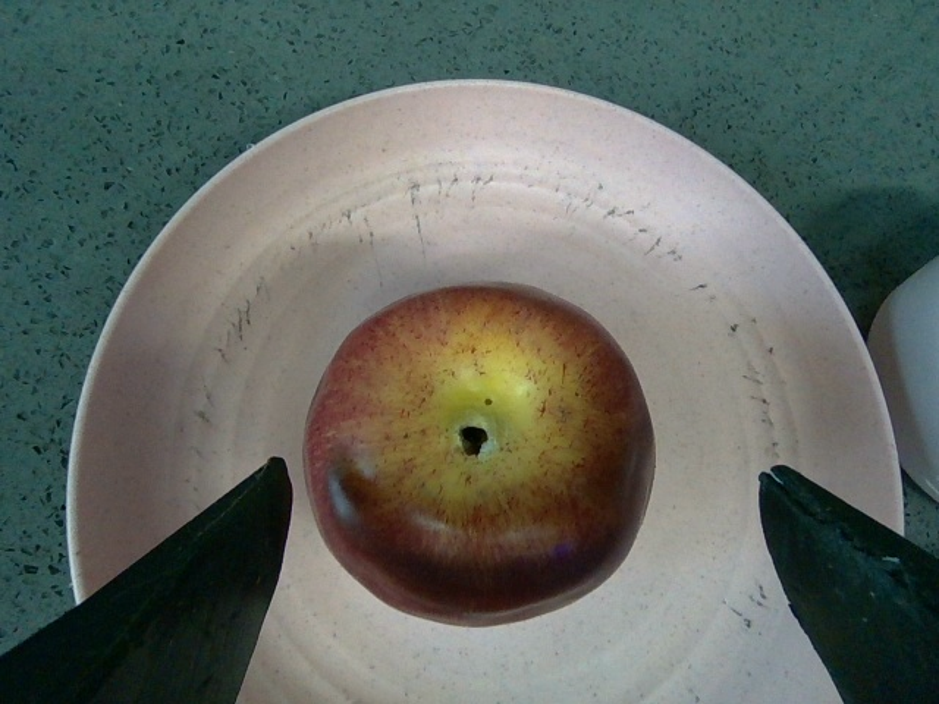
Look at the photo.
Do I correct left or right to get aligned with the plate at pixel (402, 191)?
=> left
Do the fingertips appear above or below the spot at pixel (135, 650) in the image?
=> above
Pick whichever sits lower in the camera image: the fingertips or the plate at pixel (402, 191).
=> the fingertips
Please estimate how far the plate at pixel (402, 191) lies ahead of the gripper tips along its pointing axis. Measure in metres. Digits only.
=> 0.116
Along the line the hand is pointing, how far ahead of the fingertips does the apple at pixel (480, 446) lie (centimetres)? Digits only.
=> 0.9
